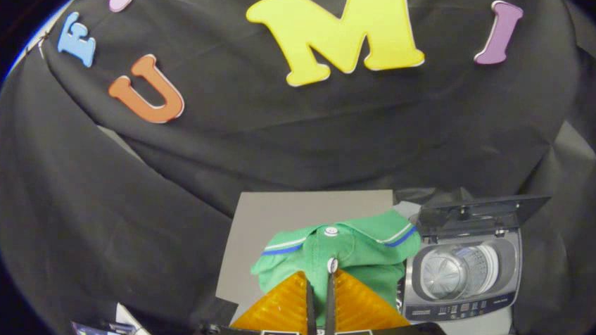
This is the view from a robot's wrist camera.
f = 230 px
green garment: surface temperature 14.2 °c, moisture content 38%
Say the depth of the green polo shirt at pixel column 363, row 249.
The estimated depth of the green polo shirt at pixel column 363, row 249 from the camera is 133 millimetres.
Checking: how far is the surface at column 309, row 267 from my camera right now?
Along the camera's viewing axis, the surface at column 309, row 267 is 127 millimetres out.
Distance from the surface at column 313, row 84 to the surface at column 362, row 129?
The vector from the surface at column 362, row 129 to the surface at column 313, row 84 has a length of 242 millimetres.
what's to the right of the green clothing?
a picture of a washing machine with its lid open
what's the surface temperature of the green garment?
the green garment's surface temperature is 14.2 °c.
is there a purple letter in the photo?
yes, there is
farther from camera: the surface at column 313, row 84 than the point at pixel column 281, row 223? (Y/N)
Y
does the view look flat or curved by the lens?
curved, like a wide-angle lens
